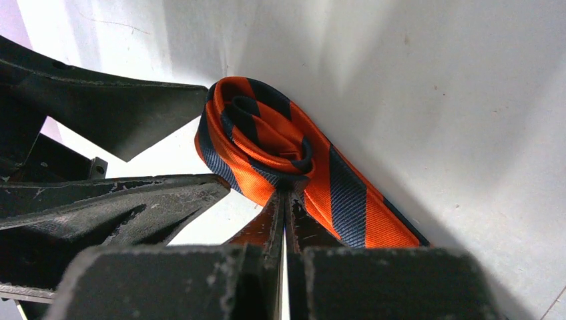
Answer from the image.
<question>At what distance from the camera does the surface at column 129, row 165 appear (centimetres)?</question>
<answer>34.7 centimetres</answer>
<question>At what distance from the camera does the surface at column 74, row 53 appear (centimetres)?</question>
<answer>34.5 centimetres</answer>
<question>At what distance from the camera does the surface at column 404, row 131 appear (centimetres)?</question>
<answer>11.7 centimetres</answer>
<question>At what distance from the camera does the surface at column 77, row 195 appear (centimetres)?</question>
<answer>10.9 centimetres</answer>
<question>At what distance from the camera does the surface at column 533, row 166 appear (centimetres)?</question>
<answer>9.3 centimetres</answer>
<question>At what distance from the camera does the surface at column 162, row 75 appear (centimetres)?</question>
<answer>22.8 centimetres</answer>
